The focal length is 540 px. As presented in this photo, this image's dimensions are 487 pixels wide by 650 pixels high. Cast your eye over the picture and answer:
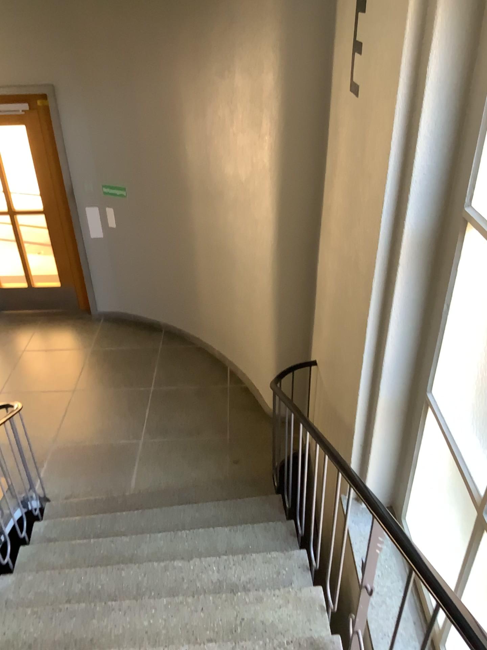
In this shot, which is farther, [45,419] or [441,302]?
[45,419]

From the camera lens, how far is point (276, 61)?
3.32 m

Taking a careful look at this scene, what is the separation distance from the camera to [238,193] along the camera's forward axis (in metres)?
4.22

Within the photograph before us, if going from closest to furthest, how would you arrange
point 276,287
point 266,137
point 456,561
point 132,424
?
point 456,561
point 266,137
point 276,287
point 132,424

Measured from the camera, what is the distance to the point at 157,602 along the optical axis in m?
2.52

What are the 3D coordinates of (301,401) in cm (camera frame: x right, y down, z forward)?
(44, 61, 401)

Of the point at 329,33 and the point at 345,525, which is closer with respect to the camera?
the point at 345,525

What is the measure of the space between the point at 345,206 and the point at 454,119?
4.10 feet

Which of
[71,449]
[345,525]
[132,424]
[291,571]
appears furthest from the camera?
[132,424]

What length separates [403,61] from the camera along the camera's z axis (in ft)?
6.21

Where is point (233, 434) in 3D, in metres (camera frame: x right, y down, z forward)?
(-0.08, 0.98, 4.56)

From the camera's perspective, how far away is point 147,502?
3.66 m

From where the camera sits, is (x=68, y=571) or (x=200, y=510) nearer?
(x=68, y=571)

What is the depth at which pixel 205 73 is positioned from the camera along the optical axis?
13.5 feet

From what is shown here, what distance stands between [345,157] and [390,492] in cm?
182

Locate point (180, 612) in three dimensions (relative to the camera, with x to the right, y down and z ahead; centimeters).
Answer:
(-28, 133, 246)

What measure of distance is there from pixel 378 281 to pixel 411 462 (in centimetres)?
92

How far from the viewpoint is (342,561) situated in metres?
2.20

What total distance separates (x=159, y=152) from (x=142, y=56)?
80 centimetres

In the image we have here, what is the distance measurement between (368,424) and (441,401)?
49 centimetres

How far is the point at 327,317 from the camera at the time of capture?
11.2ft

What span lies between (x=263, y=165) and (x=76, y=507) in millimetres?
2648

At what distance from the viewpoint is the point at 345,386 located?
328 centimetres
